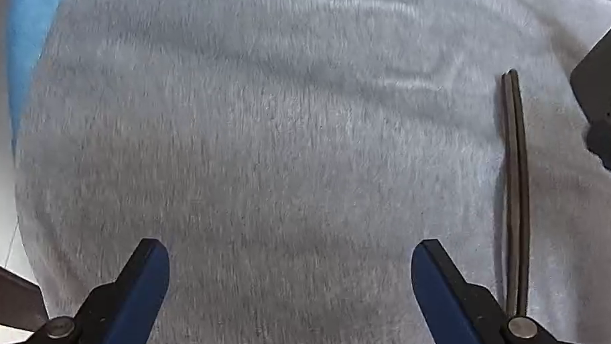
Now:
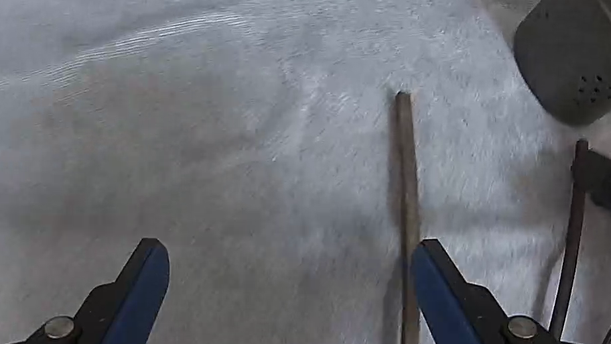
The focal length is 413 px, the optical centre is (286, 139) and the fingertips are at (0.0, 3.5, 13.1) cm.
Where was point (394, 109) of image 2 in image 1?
[502, 83]
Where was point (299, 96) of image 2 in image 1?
[451, 62]
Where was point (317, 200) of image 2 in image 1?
[462, 117]
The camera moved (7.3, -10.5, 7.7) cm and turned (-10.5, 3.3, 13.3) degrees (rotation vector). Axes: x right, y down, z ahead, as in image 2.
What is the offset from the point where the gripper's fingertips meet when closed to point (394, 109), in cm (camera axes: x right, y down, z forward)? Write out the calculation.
Match in image 1: (502, 83)
Lens distortion: too large to triangulate
Estimated depth ≈ 18.2 cm
Right of the camera = (x - centre x) * depth / focal length = (394 - 286) * 18.2 / 413 = 4.8 cm
Down from the camera = (y - centre y) * depth / focal length = (109 - 139) * 18.2 / 413 = -1.3 cm
Offset = (right, down, depth) - fingertips = (4.8, -1.3, 18.2) - (0.0, 3.5, 13.1) = (4.8, -4.8, 5.1) cm
Would closing now pinch that exact spot? no
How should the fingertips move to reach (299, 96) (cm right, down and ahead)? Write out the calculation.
Match in image 1: (451, 62)
Lens distortion: too large to triangulate
Estimated depth ≈ 17.8 cm
Right of the camera = (x - centre x) * depth / focal length = (299 - 286) * 17.8 / 413 = 0.6 cm
Down from the camera = (y - centre y) * depth / focal length = (96 - 139) * 17.8 / 413 = -1.9 cm
Offset = (right, down, depth) - fingertips = (0.6, -1.9, 17.8) - (0.0, 3.5, 13.1) = (0.6, -5.4, 4.7) cm
Would closing now pinch that exact spot? no
